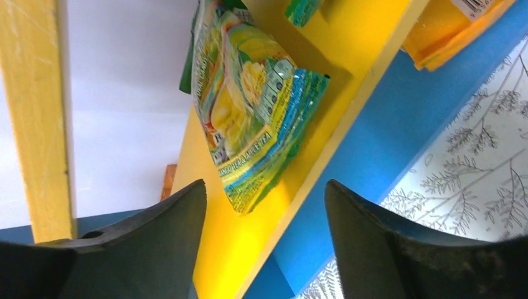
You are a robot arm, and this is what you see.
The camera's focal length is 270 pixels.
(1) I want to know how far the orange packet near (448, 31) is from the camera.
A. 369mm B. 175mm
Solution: B
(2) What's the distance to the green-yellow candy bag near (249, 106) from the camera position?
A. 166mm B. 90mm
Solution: A
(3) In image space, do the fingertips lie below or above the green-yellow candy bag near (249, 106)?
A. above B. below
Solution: B
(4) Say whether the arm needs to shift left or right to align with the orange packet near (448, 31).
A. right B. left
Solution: A
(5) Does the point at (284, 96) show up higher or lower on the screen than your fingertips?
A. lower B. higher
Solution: B
